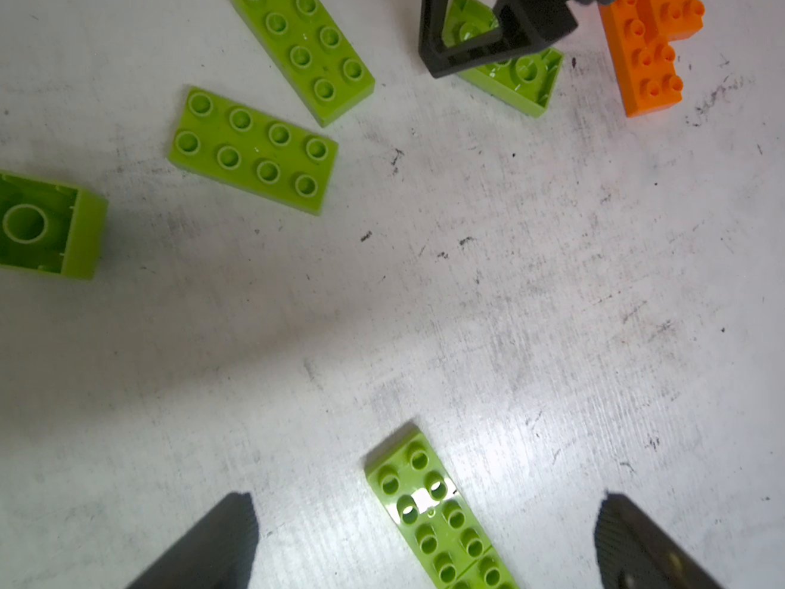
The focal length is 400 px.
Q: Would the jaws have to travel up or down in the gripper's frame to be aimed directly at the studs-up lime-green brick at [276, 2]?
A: Up.
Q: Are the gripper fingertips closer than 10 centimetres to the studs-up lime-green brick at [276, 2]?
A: No.
